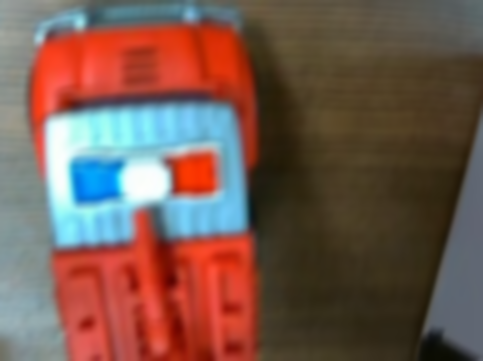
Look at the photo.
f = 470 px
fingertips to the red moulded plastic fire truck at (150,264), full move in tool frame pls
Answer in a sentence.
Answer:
It needs 0.008 meters to the left, 0.014 meters up and 0.013 meters forward.
